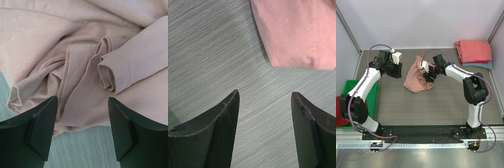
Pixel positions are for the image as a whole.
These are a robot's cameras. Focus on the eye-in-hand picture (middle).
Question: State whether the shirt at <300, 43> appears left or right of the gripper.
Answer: right

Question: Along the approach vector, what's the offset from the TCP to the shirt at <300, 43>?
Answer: 11.2cm

